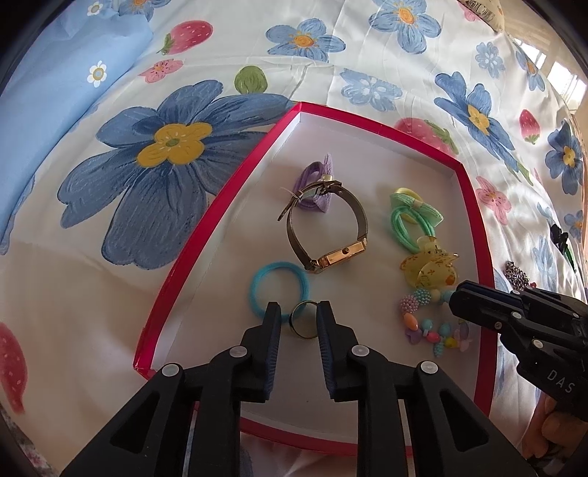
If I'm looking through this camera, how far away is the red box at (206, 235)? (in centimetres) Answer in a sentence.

That's 13.4 cm.

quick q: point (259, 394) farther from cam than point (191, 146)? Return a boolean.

false

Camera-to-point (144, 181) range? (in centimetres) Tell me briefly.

Roughly 16.6 cm from the viewpoint.

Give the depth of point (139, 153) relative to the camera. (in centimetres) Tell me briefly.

17.8 cm, roughly.

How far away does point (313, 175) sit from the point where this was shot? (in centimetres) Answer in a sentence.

I'd estimate 18.2 cm.

